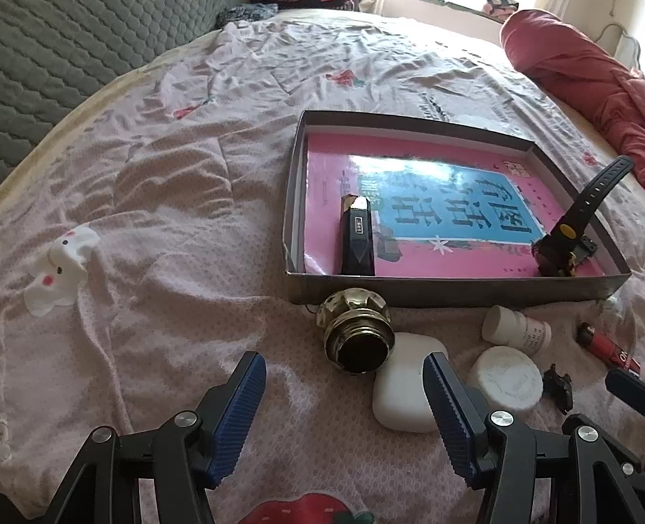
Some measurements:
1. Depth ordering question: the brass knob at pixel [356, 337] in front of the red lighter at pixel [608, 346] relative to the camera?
yes
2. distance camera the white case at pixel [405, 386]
14.8 centimeters
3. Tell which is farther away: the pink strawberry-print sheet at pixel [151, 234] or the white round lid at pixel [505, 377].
the pink strawberry-print sheet
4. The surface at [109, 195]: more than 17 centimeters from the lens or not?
yes
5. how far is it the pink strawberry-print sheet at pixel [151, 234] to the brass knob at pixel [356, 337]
17.4 centimeters
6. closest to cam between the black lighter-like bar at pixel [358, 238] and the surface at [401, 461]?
the surface at [401, 461]
